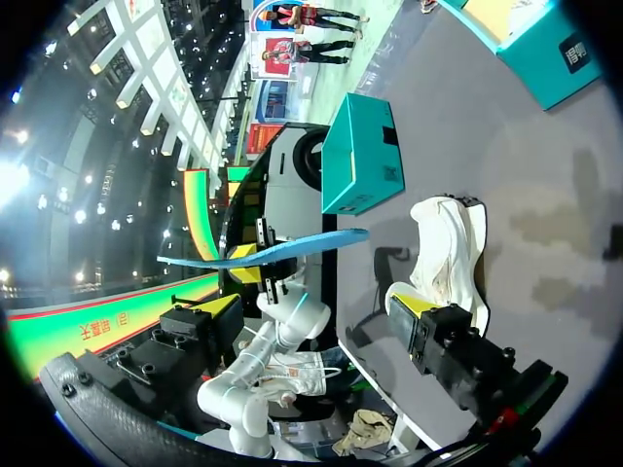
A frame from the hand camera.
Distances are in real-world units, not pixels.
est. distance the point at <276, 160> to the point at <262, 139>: 425.8 cm
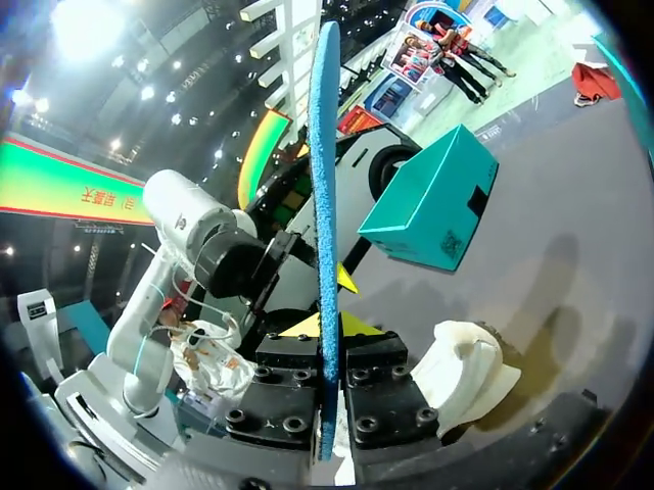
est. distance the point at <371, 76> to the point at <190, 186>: 828.8 cm
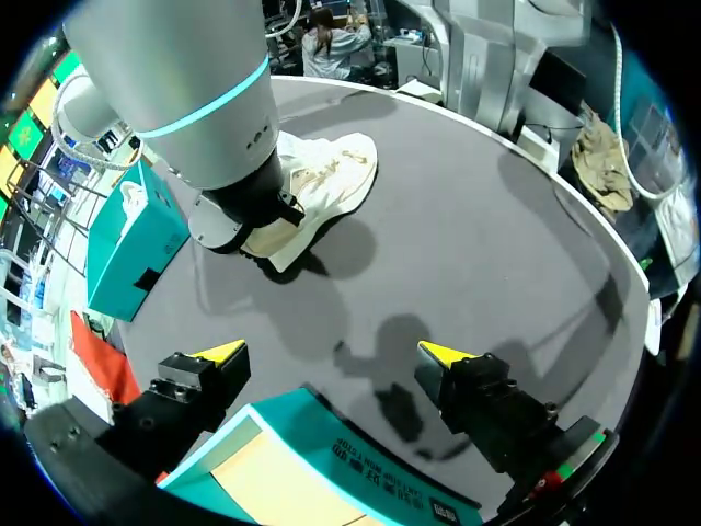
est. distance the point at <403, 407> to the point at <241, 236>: 28.2 cm
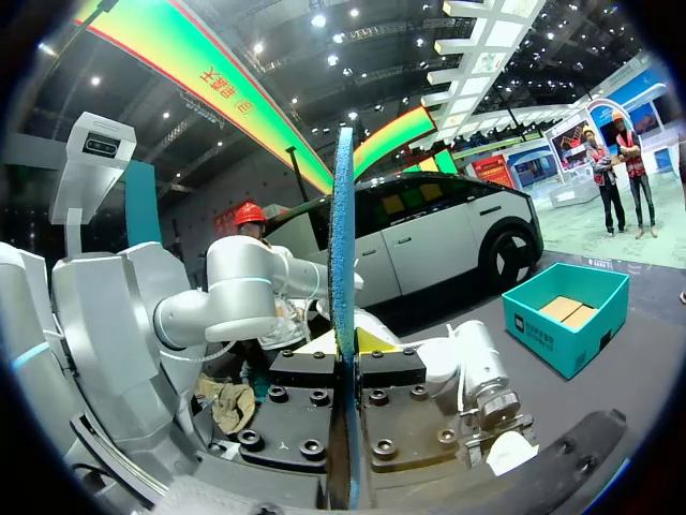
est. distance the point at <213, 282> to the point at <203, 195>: 745.0 cm
